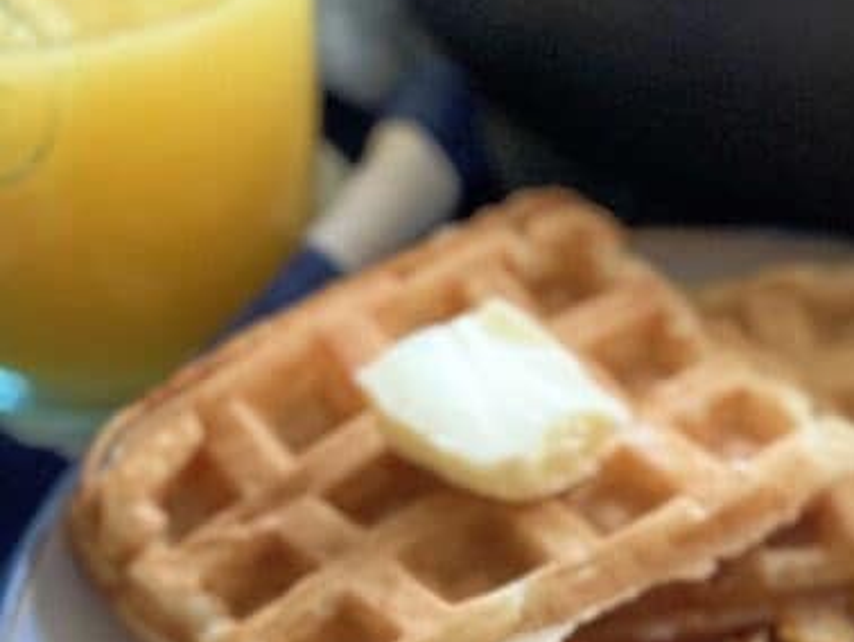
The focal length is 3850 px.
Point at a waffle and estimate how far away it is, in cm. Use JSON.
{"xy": [403, 552], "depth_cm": 57.6}
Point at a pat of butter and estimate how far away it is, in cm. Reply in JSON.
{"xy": [493, 405], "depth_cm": 58.0}
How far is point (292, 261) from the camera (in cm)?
65.1
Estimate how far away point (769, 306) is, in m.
0.628
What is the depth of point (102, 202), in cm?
61.3
